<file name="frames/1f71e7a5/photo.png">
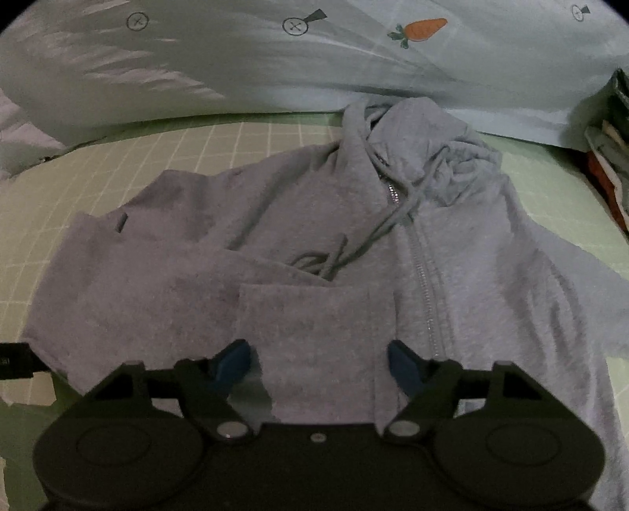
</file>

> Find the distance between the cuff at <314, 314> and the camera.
The distance between the lens and the cuff at <314, 314> is 14.5 cm.
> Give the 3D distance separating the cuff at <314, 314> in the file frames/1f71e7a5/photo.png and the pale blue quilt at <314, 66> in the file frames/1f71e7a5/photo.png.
The straight-line distance between the cuff at <314, 314> in the file frames/1f71e7a5/photo.png and the pale blue quilt at <314, 66> in the file frames/1f71e7a5/photo.png is 28.5 cm.
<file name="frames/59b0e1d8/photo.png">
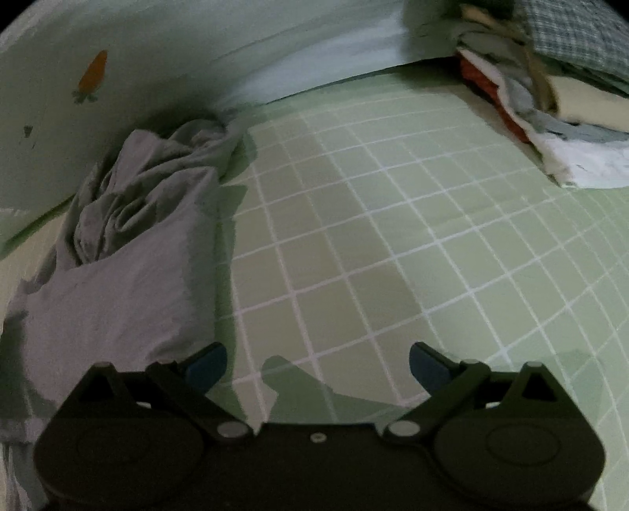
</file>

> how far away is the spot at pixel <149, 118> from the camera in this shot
The camera is separated from the spot at pixel <149, 118> by 27.3 cm.
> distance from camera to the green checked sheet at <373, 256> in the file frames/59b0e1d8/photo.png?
The camera sees the green checked sheet at <373, 256> in the file frames/59b0e1d8/photo.png at a depth of 20.7 cm.
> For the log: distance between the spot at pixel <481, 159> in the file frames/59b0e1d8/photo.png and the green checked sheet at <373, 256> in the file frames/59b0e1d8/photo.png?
Going straight from the spot at pixel <481, 159> in the file frames/59b0e1d8/photo.png to the green checked sheet at <373, 256> in the file frames/59b0e1d8/photo.png covers 17.3 cm.
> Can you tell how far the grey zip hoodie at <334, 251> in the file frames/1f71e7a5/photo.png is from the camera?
The camera is separated from the grey zip hoodie at <334, 251> in the file frames/1f71e7a5/photo.png by 19.0 cm.
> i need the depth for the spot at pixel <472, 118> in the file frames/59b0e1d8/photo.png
Looking through the camera, the spot at pixel <472, 118> in the file frames/59b0e1d8/photo.png is about 30.2 cm away.
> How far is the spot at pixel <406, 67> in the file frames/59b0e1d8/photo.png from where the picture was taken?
In camera coordinates, the spot at pixel <406, 67> in the file frames/59b0e1d8/photo.png has a depth of 40.3 cm.
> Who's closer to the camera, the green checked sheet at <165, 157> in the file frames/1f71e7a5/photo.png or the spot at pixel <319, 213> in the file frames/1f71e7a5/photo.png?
The nearer to the camera, of the green checked sheet at <165, 157> in the file frames/1f71e7a5/photo.png and the spot at pixel <319, 213> in the file frames/1f71e7a5/photo.png, is the spot at pixel <319, 213> in the file frames/1f71e7a5/photo.png.
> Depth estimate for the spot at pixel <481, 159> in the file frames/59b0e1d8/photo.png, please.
The camera sees the spot at pixel <481, 159> in the file frames/59b0e1d8/photo.png at a depth of 25.6 cm.
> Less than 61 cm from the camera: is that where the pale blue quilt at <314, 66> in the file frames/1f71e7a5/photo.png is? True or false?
true
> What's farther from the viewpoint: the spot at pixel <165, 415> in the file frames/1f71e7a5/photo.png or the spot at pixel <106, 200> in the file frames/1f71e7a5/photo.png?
Checking the spot at pixel <165, 415> in the file frames/1f71e7a5/photo.png against the spot at pixel <106, 200> in the file frames/1f71e7a5/photo.png, the farther from the camera turns out to be the spot at pixel <106, 200> in the file frames/1f71e7a5/photo.png.
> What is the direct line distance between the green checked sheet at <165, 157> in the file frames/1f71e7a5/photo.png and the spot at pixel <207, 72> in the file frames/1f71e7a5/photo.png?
Measured point to point, the green checked sheet at <165, 157> in the file frames/1f71e7a5/photo.png and the spot at pixel <207, 72> in the file frames/1f71e7a5/photo.png are 11.2 cm apart.
